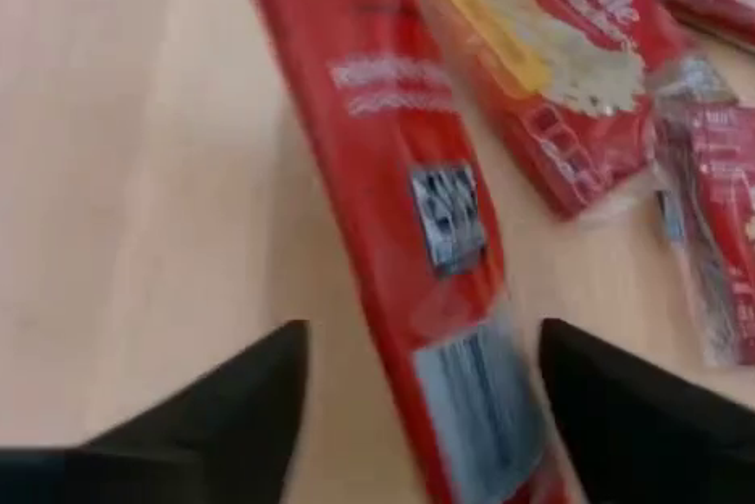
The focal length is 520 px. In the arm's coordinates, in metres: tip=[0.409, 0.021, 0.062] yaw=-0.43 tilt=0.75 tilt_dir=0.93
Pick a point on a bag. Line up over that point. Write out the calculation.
Bag: at (415, 207)
Going straight down, the gripper lands at: (426, 351)
Gap right in the image ≈ -0.011 m
Gap up in the image ≈ 0.016 m
Image right, in the arm's axes = (cos(yaw), sin(yaw)) = (cos(-0.43), sin(-0.43)) = (0.909, -0.417)
Image up, in the arm's axes = (-sin(yaw), cos(yaw)) = (0.417, 0.909)
Move = gap right × image right + gap up × image up = -0.011 × (0.909, -0.417) + 0.016 × (0.417, 0.909) = (-0.003, 0.019) m
Target = tip + move = (0.409, 0.021) + (-0.003, 0.019) = (0.406, 0.040) m
Distance to move = √((-0.003)² + 0.019²) = 0.019 m
Lined up already (within 0.02 m)? 0.019 < 0.02, so yes
